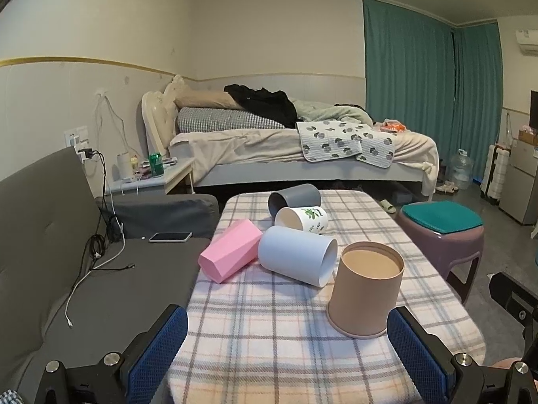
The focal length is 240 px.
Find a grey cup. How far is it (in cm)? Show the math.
Pixel: (305, 195)
Opposite edges: (268, 206), (319, 192)
Size in the image = sqrt((319 - 268)^2 + (206 - 192)^2) = 53 px
Actual size ≈ 11.6 cm
Distance = focal length * actual size / size in the image = 240 * 11.6 / 53 = 52.5 cm
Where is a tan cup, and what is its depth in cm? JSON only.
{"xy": [369, 277], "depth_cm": 22.5}
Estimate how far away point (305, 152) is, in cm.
150.5
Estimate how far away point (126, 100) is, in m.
1.06
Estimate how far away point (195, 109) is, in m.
1.58
